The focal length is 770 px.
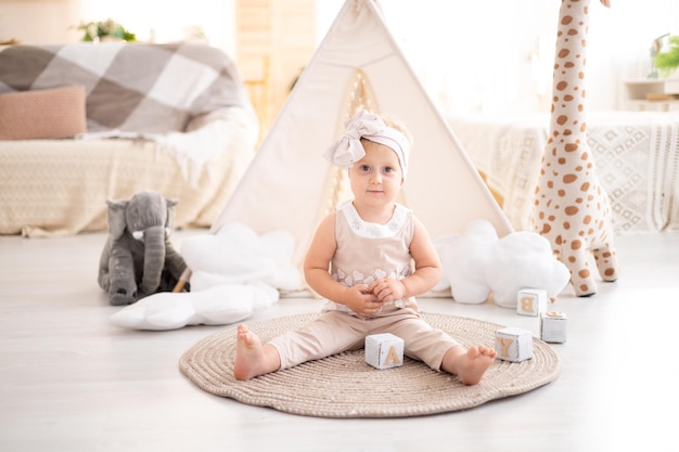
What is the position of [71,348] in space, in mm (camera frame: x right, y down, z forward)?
(-648, 296, 1867)

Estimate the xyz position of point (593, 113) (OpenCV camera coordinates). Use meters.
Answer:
(1.39, -0.62, 4.23)

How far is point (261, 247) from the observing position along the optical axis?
2430 mm

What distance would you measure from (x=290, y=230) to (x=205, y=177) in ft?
4.47

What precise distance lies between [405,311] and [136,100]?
3065mm

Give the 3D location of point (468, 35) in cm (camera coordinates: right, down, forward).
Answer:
(105, -155, 629)

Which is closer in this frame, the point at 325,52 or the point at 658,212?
the point at 325,52

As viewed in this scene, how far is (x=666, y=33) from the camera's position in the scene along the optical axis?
5762 millimetres

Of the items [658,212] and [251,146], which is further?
[251,146]

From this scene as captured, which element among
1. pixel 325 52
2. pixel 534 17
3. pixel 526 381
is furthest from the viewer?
pixel 534 17

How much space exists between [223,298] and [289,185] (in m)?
0.60

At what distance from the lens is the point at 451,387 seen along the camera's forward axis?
150 centimetres

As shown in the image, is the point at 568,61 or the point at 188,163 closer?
the point at 568,61

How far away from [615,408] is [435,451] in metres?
0.40

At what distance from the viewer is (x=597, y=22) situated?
6133 mm

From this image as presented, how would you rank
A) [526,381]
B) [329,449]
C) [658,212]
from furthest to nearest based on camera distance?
[658,212]
[526,381]
[329,449]

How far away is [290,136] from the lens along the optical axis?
254 centimetres

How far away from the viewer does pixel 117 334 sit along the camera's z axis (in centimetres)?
198

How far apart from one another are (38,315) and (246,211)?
0.71 metres

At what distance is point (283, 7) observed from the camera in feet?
21.4

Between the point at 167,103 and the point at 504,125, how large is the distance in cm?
192

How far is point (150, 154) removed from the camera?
3787mm

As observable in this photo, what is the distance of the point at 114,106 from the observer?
4355mm
